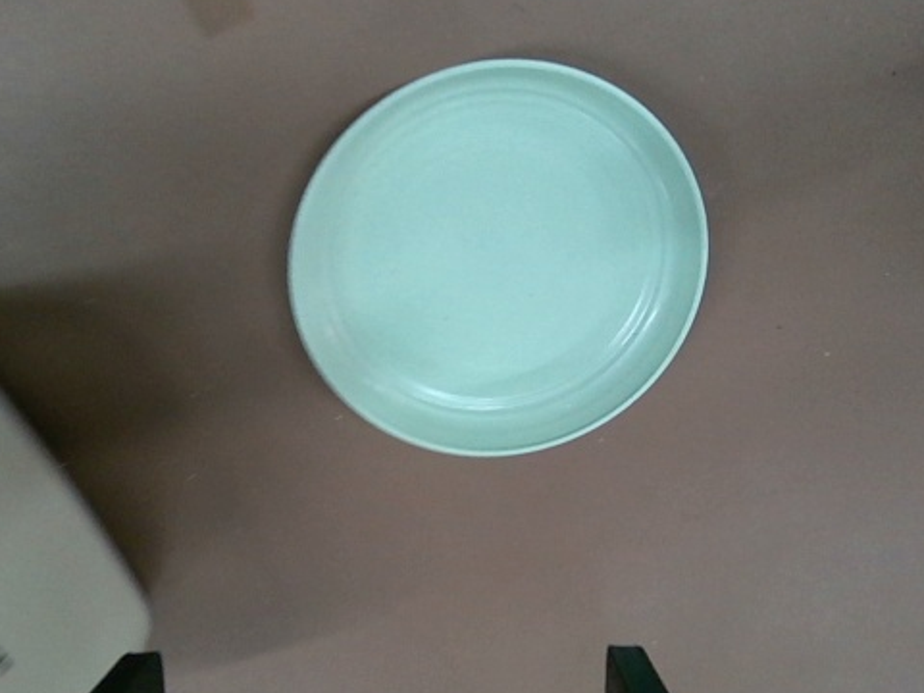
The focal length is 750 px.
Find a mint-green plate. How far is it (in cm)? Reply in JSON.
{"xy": [499, 256], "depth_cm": 36.9}
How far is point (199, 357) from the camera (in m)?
0.39
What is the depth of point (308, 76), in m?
0.33
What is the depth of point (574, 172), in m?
0.35
